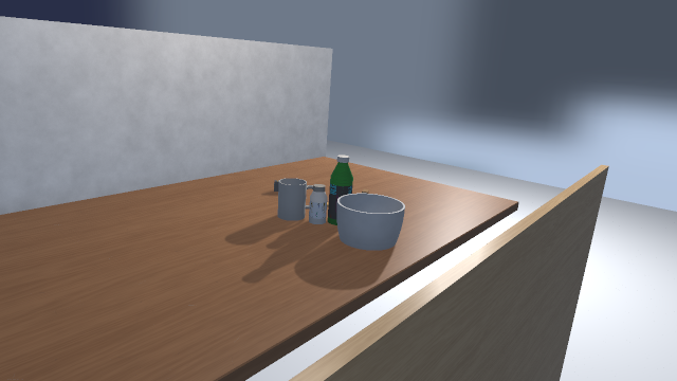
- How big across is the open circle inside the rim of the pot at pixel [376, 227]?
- about 0.147 meters
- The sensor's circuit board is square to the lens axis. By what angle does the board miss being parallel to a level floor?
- about 74 degrees
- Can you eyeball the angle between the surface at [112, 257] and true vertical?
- about 90 degrees
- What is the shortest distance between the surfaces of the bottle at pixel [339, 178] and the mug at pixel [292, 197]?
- about 0.042 meters
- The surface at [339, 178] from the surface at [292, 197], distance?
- about 0.127 meters
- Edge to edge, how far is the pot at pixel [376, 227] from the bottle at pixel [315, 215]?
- about 0.059 meters
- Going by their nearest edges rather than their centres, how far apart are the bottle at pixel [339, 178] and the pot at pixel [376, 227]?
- about 0.022 meters
